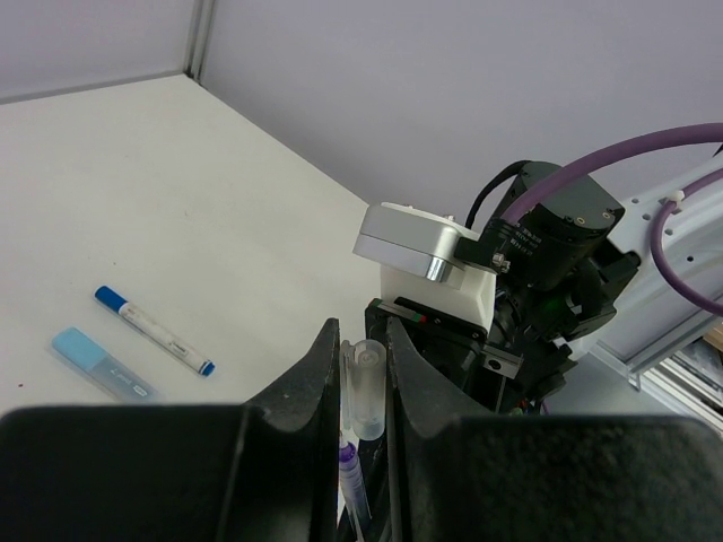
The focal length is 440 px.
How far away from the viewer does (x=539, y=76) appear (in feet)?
2.151

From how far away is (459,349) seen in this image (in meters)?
0.206

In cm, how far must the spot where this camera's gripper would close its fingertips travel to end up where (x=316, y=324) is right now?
41.7

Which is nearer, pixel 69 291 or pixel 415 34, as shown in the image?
pixel 69 291

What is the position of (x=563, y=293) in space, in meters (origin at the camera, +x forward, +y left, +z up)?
(0.297, -0.132, -0.013)

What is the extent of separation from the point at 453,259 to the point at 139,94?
74.8 centimetres

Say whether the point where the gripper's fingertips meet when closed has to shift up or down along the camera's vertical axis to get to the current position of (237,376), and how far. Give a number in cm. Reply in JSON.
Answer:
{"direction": "down", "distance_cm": 9.0}

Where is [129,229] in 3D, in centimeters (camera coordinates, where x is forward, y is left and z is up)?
(53.3, 28.9, 5.3)

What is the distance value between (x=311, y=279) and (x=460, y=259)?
44.6 centimetres

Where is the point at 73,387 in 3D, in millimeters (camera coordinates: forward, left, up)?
(389, 261, -102)

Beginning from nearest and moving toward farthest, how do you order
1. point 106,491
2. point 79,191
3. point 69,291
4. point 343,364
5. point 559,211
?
point 106,491, point 343,364, point 559,211, point 69,291, point 79,191

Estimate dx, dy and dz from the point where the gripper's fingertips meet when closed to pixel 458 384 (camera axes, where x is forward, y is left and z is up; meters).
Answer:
(0.049, -0.042, -0.031)

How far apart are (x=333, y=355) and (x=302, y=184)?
673mm

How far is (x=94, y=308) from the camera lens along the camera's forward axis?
44.5cm

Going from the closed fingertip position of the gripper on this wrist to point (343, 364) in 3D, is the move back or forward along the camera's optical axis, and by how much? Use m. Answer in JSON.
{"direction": "back", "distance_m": 0.026}

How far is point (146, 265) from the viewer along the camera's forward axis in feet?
1.665

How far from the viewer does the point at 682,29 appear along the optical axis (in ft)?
1.856

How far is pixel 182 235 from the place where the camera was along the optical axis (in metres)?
0.562

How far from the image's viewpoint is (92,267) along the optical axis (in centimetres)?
47.6

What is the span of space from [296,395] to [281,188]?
0.671m

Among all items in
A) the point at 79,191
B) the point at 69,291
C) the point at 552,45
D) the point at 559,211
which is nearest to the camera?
the point at 559,211

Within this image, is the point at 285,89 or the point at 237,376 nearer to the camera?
the point at 237,376

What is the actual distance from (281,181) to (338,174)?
16.9cm

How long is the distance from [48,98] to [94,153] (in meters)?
0.128

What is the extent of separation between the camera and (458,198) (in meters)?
0.798

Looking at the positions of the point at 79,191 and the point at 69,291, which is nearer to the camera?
the point at 69,291

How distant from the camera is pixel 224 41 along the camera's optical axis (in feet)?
2.756
